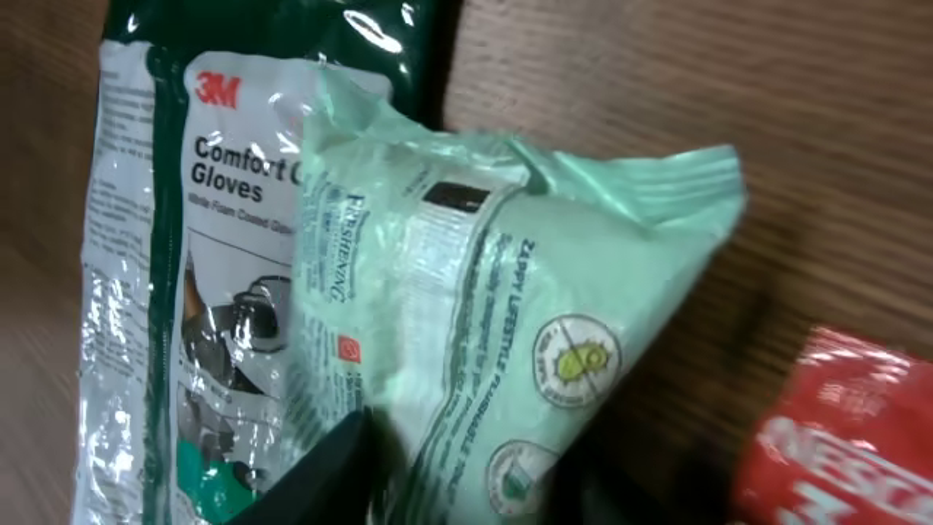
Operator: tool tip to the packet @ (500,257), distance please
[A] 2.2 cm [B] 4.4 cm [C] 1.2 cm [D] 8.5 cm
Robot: B
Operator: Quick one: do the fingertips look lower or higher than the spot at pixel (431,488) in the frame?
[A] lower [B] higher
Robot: B
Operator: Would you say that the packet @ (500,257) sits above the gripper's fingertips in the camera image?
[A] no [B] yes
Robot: B
